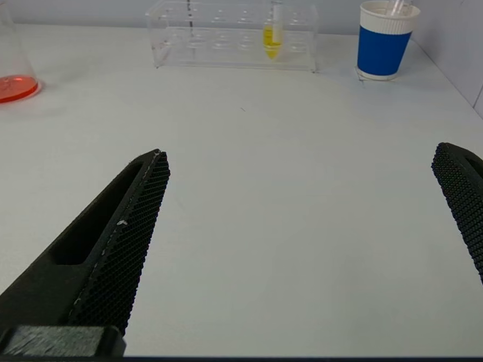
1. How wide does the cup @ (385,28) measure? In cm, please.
6.4 centimeters
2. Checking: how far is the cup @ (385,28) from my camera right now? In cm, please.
44.9 centimeters
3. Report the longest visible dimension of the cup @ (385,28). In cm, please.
10.8 centimeters
